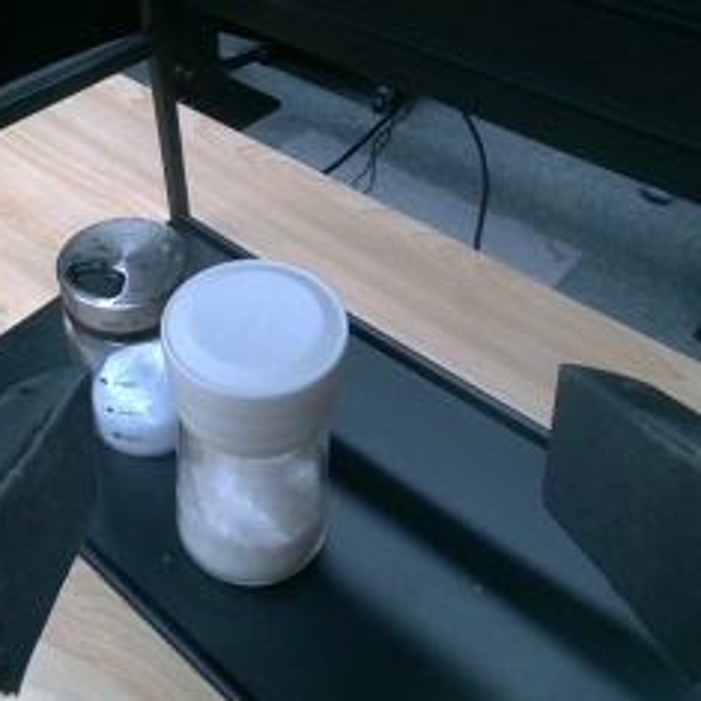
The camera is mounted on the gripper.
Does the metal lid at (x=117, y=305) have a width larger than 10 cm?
No
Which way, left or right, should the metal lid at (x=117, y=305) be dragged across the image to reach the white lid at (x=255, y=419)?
Right
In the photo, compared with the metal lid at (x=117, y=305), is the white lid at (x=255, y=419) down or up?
Down
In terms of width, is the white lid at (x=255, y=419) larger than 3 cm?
Yes
